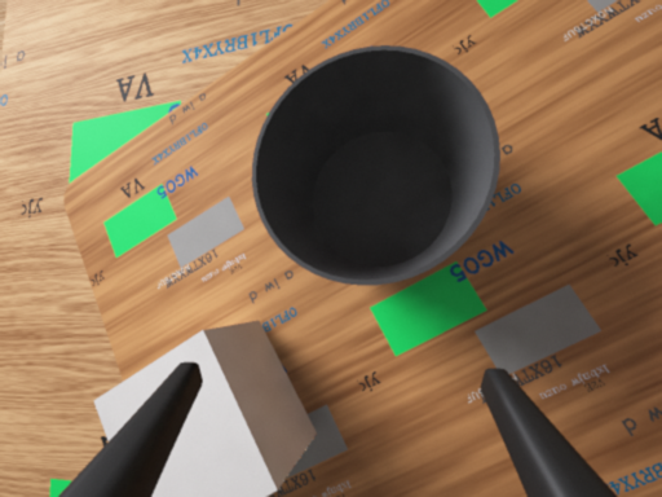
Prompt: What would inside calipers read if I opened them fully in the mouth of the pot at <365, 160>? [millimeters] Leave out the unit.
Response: 107

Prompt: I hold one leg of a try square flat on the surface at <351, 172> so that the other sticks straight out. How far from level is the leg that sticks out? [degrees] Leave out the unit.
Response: 90

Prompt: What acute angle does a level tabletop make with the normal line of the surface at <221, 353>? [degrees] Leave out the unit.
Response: 1

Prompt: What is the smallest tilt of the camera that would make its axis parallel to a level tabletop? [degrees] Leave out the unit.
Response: 74

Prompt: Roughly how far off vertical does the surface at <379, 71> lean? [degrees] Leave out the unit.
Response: 6

